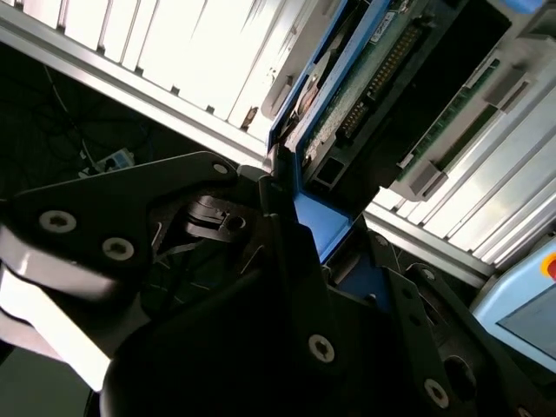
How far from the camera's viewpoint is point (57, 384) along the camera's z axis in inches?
60.45

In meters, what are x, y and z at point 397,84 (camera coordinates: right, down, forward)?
(0.040, -0.040, 0.113)

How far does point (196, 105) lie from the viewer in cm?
36.0

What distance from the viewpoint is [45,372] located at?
1.54m

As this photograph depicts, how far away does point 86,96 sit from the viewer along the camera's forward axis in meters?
1.19

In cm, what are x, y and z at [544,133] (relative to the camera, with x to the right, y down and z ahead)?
(27.8, -7.6, 35.3)

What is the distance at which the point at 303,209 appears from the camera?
0.13m

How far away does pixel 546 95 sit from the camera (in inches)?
13.14

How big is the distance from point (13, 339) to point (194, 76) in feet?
1.02

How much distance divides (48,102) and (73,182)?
4.599ft

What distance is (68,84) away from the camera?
46.09 inches

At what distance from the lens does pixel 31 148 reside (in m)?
1.28

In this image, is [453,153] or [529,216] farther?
[529,216]

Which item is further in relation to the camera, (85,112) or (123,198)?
(85,112)

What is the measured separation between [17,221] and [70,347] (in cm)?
2.6

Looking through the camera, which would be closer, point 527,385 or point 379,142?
point 527,385

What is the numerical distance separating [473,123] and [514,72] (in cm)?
5.4

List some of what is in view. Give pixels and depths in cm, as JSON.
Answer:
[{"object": "disk", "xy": [375, 77], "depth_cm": 11.5}]
